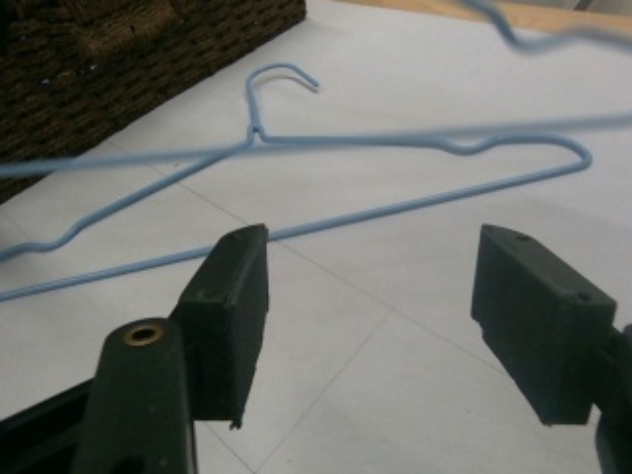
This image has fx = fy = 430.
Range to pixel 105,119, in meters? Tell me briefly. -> The depth of pixel 105,119 is 0.351 meters.
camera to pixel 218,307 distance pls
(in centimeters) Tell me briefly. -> Pixel 218,307 lies at roughly 7.2 centimeters from the camera.
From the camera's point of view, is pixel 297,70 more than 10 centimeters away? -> Yes.
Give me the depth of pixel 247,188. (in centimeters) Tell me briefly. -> Measured from the camera, pixel 247,188 is 28.5 centimeters away.
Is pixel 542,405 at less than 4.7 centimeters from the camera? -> No.
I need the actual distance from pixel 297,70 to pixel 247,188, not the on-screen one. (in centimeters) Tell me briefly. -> The vector from pixel 297,70 to pixel 247,188 has a length of 13.7 centimeters.
